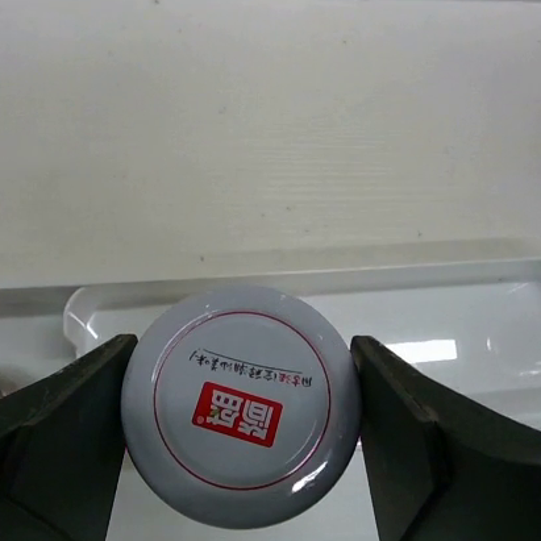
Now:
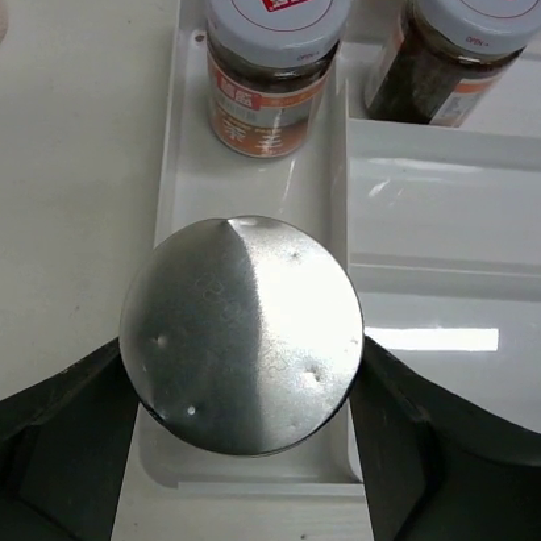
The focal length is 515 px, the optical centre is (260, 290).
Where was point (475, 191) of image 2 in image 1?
hidden
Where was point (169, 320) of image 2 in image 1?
moved
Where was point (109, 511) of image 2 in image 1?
on the gripper
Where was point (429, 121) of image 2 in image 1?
hidden
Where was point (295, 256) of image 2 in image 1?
out of view
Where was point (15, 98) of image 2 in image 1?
out of view
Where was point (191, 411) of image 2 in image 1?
moved
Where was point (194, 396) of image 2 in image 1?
moved
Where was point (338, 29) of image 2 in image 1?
out of view
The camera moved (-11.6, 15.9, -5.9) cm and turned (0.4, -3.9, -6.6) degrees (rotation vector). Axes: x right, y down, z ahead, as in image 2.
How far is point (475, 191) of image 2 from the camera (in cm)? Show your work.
Same point in image 1: hidden, so can't triangulate
Depth ≈ 30.1 cm
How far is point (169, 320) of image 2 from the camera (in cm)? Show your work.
Same point in image 1: it moved, so can't triangulate
Depth ≈ 11.7 cm
